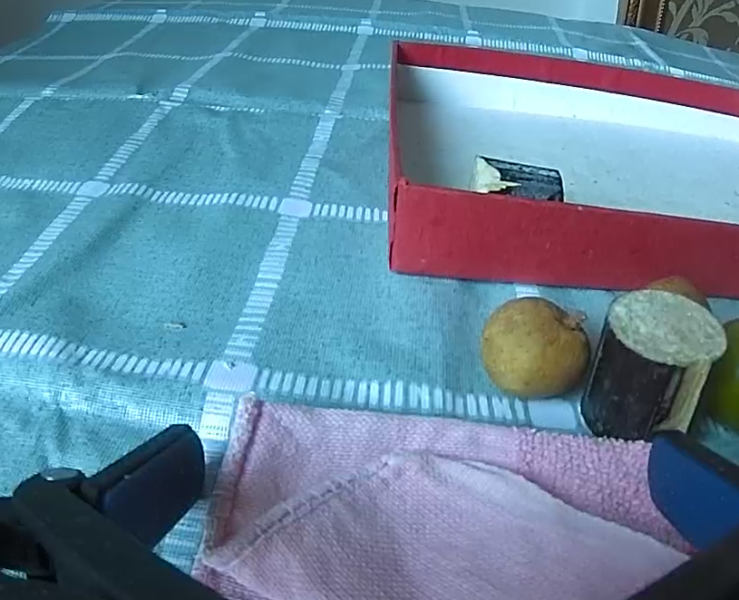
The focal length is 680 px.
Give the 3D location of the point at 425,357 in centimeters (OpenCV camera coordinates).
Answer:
(1.6, 1.7, 19.9)

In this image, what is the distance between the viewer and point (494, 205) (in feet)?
0.692

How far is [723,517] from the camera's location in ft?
0.324

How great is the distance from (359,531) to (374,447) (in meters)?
0.024

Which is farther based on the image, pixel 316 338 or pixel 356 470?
pixel 316 338

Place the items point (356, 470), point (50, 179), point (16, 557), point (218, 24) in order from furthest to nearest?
point (218, 24), point (50, 179), point (356, 470), point (16, 557)

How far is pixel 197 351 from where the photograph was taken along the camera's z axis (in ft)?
0.636

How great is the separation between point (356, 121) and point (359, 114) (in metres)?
0.015

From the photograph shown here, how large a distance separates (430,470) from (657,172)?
0.244 m

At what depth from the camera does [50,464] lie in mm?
155

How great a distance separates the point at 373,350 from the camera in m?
0.201

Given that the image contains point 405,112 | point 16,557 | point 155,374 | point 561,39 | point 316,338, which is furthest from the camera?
point 561,39

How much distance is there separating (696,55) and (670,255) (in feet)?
1.676

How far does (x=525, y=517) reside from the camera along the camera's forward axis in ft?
0.448

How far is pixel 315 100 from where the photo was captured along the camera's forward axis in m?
0.379

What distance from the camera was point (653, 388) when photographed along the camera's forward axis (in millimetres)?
157

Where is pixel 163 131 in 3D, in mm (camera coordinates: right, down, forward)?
(-106, -84, 326)

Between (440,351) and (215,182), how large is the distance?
0.137m

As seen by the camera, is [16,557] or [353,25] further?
[353,25]

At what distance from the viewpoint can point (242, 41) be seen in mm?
483

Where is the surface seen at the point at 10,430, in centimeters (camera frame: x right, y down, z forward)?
(-9.7, 3.5, 16.2)

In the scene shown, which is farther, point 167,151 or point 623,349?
point 167,151
